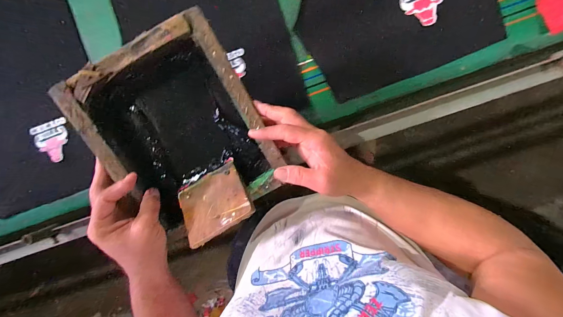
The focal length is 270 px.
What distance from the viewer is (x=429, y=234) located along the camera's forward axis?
358 millimetres

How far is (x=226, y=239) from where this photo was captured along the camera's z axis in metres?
0.47

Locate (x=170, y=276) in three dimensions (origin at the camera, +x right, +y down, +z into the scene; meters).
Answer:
(-0.167, 0.177, 0.399)

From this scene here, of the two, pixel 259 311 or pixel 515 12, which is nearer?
pixel 259 311

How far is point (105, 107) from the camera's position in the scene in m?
0.36

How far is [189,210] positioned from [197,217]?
0.02 m

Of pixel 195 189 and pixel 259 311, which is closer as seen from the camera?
pixel 259 311

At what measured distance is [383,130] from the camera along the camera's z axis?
524mm

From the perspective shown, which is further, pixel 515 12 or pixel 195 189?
pixel 515 12

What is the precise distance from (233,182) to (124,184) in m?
0.14

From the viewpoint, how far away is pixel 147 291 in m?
0.38

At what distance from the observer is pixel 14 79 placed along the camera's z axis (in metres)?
0.67

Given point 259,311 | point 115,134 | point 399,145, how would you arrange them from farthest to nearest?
1. point 399,145
2. point 115,134
3. point 259,311

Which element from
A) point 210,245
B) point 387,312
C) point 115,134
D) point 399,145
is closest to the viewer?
point 387,312

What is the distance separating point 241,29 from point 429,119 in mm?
450

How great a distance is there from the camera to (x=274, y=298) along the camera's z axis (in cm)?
32.6

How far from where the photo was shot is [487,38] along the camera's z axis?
499mm

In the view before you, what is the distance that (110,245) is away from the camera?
339mm

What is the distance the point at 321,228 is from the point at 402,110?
0.30 m

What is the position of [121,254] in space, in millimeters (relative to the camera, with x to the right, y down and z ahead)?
(-210, 127, 348)

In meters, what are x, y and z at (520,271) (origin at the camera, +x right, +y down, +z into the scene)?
(0.251, 0.119, 0.279)

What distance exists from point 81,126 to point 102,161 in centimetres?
5.4

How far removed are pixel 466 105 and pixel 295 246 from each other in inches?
16.89
